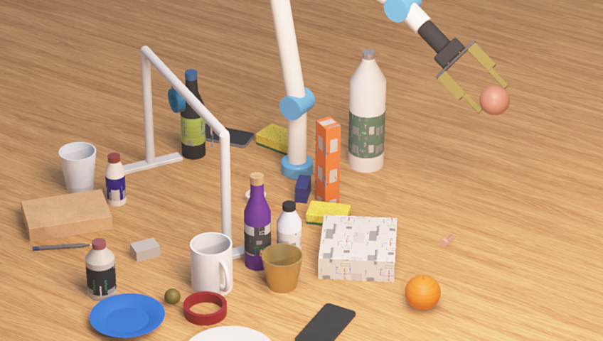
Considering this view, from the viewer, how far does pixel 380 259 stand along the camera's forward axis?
3594 millimetres

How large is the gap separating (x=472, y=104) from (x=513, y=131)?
0.619 metres

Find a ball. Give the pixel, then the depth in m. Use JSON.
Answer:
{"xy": [172, 296], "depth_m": 3.519}

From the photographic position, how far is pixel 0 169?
13.215 feet

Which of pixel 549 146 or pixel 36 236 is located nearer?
pixel 36 236

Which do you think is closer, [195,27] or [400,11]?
[400,11]

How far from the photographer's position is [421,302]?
349.0 centimetres

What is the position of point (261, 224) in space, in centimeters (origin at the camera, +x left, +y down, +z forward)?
(8.8, 12.0, 359.2)

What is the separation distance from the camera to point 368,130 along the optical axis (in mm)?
3960

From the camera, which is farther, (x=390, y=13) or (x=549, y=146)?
(x=549, y=146)

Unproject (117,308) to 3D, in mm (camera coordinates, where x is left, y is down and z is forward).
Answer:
(396, 298, 3520)

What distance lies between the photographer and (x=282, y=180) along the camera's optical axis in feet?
13.081

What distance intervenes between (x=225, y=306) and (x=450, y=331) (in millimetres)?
481

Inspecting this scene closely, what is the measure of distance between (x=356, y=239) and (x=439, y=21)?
50.03 inches

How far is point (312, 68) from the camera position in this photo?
449.9cm

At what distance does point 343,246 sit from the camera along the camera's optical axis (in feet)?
11.941

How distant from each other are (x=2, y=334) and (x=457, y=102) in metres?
1.467

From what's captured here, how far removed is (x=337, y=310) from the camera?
3.512 meters
